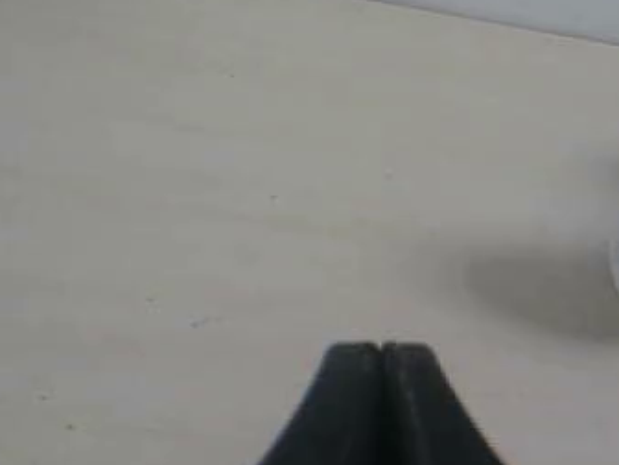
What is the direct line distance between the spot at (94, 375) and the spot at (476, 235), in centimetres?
20 centimetres
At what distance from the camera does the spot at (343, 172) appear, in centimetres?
48 centimetres
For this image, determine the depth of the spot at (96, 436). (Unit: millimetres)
332 millimetres
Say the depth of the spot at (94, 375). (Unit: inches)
14 inches
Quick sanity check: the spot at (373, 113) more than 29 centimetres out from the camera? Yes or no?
yes
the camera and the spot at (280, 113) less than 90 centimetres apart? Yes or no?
yes
